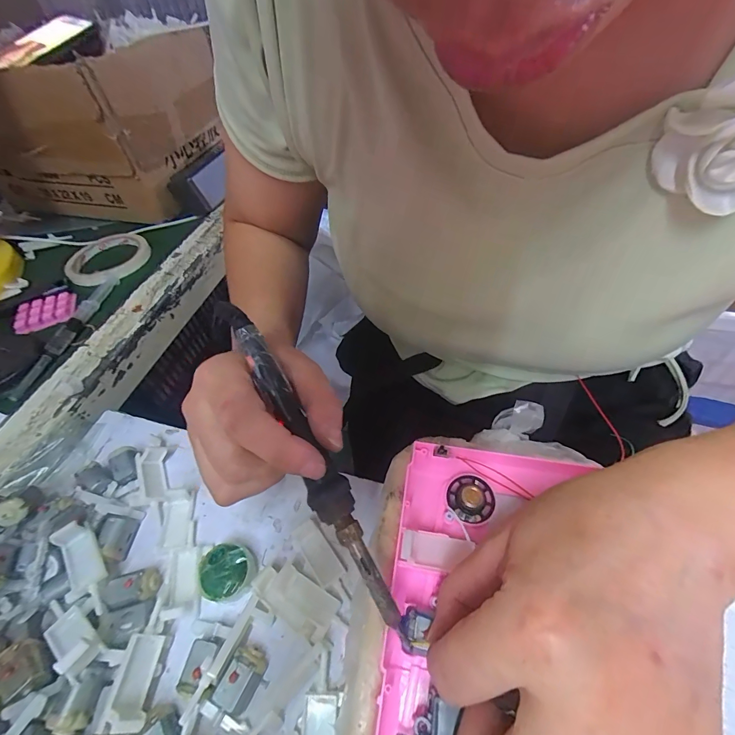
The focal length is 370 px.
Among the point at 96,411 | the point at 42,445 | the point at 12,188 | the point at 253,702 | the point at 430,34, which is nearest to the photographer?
the point at 430,34

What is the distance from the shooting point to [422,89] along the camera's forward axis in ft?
0.610

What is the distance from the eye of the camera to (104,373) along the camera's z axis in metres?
0.353

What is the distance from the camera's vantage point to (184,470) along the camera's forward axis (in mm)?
293

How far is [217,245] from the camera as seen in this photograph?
1.569ft

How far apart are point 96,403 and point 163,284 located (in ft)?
0.496

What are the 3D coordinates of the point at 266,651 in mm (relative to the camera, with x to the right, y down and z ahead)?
(-59, 167, 218)

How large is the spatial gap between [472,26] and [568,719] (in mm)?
266

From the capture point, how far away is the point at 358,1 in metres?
0.172

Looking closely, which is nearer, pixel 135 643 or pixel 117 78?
pixel 135 643

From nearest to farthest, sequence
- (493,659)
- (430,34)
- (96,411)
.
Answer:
(493,659)
(430,34)
(96,411)

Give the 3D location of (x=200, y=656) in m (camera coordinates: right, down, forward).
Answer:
(-0.095, 0.164, 0.210)

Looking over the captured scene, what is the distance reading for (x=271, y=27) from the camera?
201 mm

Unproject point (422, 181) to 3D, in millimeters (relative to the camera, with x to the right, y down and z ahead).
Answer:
(32, -107, 214)

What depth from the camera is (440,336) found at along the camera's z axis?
26.8 centimetres

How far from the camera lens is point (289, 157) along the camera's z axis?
27.4 centimetres

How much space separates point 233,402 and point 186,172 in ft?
1.681

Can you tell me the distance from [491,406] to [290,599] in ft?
0.797

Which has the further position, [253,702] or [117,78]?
[117,78]

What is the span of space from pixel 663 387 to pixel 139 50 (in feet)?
2.277

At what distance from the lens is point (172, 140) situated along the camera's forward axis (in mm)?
505

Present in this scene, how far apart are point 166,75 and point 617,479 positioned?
639mm

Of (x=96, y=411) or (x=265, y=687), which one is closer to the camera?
(x=265, y=687)
